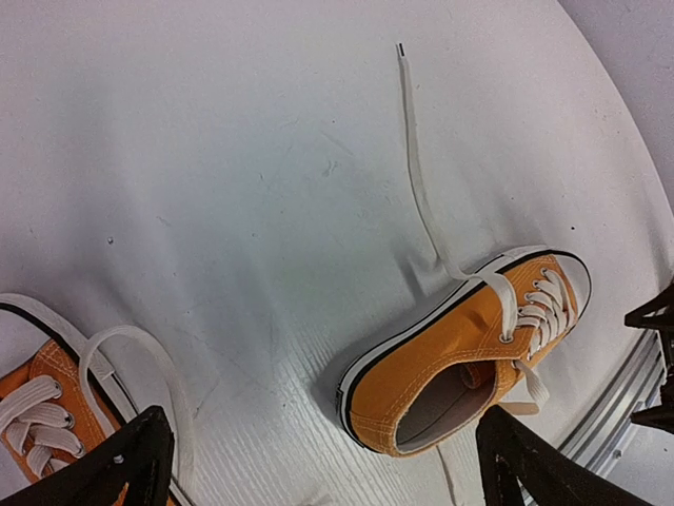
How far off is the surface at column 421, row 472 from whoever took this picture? 22.4cm
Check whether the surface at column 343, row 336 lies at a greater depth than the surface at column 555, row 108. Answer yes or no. no
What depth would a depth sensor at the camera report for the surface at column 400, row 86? 29.2cm
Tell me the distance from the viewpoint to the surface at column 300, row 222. 24.0cm
